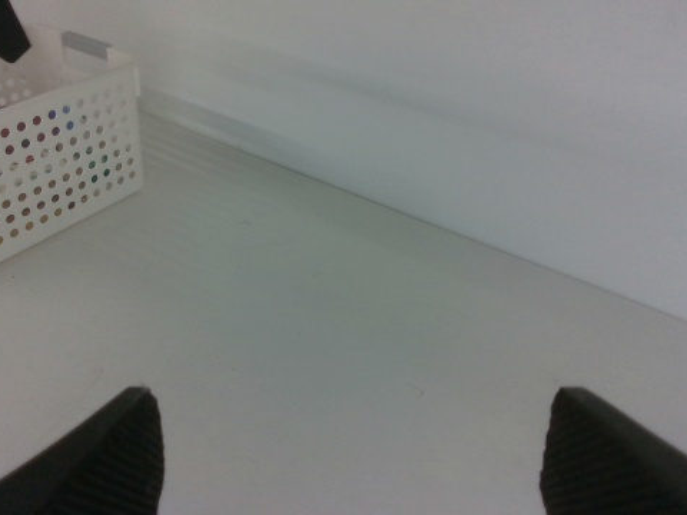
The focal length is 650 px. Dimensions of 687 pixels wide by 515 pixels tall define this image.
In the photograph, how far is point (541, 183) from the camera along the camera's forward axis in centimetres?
58.7

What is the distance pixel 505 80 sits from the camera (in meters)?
0.559

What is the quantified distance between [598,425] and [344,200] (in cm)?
61.8

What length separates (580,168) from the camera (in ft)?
1.830

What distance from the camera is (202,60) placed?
76.5 centimetres

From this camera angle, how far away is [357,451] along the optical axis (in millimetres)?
449

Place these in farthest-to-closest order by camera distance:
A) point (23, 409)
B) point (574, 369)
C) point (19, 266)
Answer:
point (19, 266), point (574, 369), point (23, 409)

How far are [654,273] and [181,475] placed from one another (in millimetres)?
421

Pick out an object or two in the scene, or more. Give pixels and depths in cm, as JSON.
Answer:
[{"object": "dustbin", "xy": [9, 170], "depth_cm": 55.5}]

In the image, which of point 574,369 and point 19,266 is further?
point 19,266

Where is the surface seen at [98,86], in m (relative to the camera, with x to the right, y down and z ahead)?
(-0.229, -0.160, 0.601)

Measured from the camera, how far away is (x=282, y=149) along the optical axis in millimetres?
762

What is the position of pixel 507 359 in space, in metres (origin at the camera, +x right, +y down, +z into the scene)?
(0.131, 0.082, 0.523)

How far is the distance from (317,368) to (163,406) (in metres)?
0.119

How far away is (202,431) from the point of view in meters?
0.459

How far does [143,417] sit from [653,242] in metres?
0.538

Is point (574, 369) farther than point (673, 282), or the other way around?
point (673, 282)

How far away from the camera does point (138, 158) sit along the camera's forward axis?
2.254 ft
